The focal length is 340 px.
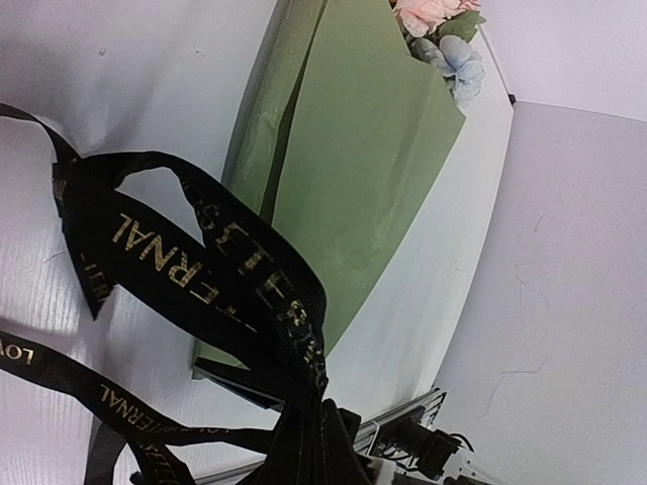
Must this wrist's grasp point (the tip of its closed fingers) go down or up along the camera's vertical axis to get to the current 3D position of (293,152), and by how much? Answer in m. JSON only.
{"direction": "up", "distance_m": 0.108}

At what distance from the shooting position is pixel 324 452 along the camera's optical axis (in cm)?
6.4

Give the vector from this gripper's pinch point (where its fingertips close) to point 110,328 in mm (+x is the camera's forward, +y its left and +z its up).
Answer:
(99, 134, -9)

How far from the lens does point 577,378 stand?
0.539 metres

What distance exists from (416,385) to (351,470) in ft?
2.149

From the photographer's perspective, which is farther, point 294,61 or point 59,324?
point 294,61

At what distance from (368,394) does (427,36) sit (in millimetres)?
479

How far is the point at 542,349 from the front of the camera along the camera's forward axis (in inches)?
23.93

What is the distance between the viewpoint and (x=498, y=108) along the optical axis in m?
0.619

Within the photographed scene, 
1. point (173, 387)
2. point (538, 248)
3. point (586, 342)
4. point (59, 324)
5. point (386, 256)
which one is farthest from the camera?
point (538, 248)

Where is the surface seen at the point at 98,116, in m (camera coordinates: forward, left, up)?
(0.159, 0.121, 0.067)

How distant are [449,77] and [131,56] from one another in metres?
0.280

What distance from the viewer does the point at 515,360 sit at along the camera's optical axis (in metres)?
0.642

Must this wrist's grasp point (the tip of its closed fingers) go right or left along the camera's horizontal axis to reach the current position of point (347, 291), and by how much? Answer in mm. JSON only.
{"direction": "right", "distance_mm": 28}

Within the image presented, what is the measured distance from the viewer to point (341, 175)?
255mm

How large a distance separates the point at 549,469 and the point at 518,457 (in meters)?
0.085

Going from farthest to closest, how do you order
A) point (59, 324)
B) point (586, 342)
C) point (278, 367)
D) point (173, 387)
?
point (586, 342), point (173, 387), point (59, 324), point (278, 367)

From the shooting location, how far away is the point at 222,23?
19.5 cm

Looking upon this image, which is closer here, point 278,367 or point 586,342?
point 278,367

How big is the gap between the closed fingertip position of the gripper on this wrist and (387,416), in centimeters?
55.2

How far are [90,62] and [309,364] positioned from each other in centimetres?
18.8

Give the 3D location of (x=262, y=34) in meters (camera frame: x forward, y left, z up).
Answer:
(0.219, 0.038, 0.146)

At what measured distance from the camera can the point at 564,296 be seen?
59.9 centimetres

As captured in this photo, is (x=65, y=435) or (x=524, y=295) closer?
(x=65, y=435)

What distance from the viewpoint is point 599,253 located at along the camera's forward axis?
0.560 meters

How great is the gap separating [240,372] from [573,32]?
706 mm

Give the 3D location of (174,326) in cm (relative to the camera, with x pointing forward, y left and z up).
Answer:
(22.8, 10.1, -6.5)
